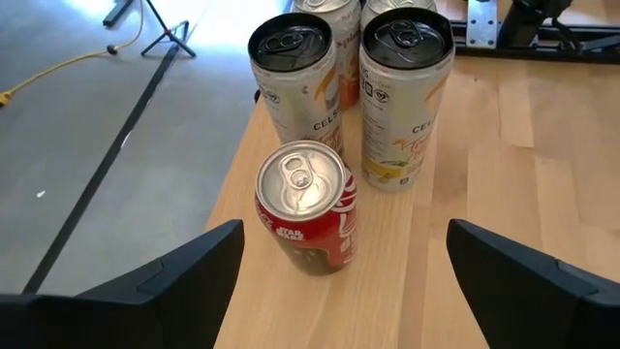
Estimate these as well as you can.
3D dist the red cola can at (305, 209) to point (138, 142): 1821 mm
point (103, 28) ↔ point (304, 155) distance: 2817 mm
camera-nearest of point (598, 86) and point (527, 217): Point (527, 217)
